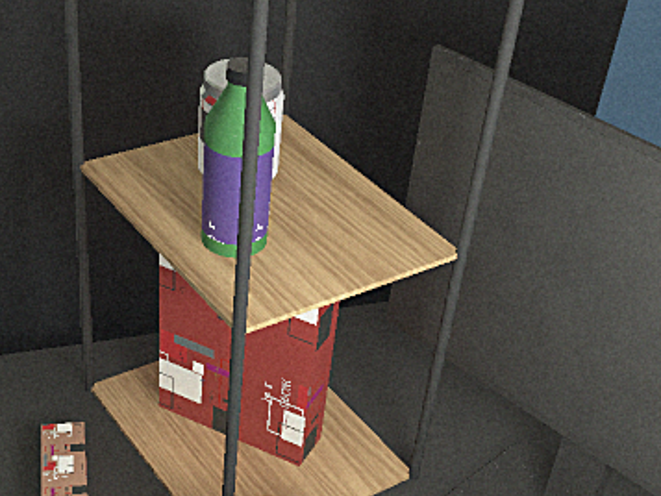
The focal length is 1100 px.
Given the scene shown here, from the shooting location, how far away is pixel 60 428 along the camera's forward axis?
123.1 cm

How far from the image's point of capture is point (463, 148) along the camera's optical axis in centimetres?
113.3

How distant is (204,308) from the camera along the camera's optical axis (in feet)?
3.953

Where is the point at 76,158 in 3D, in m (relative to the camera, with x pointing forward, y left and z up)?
(1.155, 0.264, 0.093)

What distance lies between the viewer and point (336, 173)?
1201 mm

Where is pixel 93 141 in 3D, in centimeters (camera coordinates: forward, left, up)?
(138.7, 29.6, 13.2)

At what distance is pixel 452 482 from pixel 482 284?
255 millimetres

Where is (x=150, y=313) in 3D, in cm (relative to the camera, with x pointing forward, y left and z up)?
(157.1, 25.7, -9.4)

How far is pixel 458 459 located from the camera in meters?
1.309

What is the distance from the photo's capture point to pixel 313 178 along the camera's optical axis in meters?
1.187

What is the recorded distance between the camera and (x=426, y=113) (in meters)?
1.152

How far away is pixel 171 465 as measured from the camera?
124.3 centimetres

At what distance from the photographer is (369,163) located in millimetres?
1555
